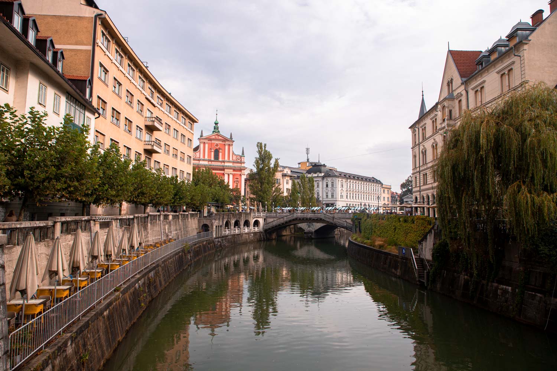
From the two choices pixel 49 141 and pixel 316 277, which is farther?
pixel 316 277

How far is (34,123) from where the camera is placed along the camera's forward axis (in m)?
15.2

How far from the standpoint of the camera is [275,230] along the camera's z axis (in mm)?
73188

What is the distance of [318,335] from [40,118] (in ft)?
49.0

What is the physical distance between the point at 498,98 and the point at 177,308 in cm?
2711

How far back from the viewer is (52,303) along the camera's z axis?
11305 mm

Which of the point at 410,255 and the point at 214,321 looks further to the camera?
the point at 410,255

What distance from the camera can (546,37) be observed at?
1095 inches

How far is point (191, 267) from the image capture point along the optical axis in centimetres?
3578

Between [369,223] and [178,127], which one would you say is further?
[178,127]

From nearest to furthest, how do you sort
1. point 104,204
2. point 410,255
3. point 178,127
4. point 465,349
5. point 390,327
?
1. point 465,349
2. point 390,327
3. point 104,204
4. point 410,255
5. point 178,127

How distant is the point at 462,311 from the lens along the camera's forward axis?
20.2 m

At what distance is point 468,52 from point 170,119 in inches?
1450

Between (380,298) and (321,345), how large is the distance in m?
10.4

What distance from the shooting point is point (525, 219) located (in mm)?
15719

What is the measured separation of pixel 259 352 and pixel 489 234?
12.4m

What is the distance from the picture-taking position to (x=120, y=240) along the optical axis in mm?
20188

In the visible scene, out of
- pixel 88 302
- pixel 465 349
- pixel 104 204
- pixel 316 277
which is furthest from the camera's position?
pixel 316 277

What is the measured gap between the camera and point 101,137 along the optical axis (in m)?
30.2

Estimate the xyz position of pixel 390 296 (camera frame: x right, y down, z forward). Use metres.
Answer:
(7.54, 7.46, 25.41)

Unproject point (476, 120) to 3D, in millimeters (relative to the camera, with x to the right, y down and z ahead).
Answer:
(9806, -3220, 18641)

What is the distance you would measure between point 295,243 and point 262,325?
167ft

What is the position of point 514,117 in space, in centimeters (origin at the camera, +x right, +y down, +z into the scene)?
(1116, -320, 1784)
